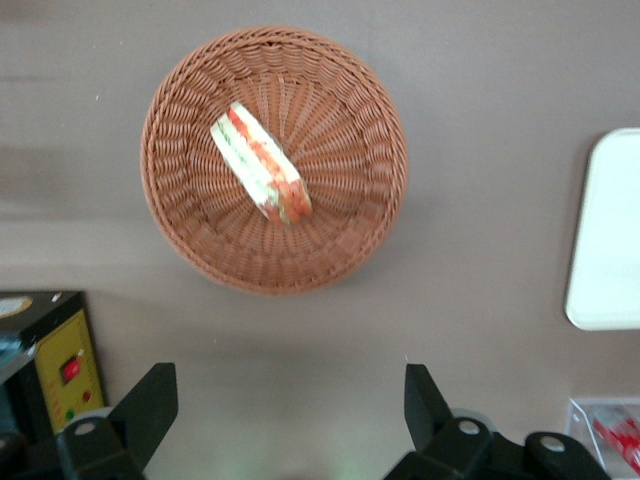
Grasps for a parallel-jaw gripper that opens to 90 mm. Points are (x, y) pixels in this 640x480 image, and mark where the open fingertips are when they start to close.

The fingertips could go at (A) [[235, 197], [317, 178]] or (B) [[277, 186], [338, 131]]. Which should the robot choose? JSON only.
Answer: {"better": "A", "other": "finger_hits_object"}

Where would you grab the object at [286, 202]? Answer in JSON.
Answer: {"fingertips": [[241, 203], [297, 146]]}

